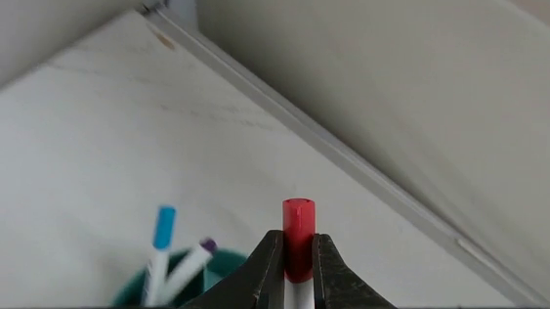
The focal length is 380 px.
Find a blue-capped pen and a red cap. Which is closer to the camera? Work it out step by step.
Blue-capped pen: pixel (163, 230), depth ≈ 26.7 cm
Red cap: pixel (298, 210), depth ≈ 13.9 cm
Compare the depths: 13.9 < 26.7
Answer: red cap
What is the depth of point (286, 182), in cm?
46.0
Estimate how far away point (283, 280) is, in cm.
12.7
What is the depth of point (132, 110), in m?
0.42
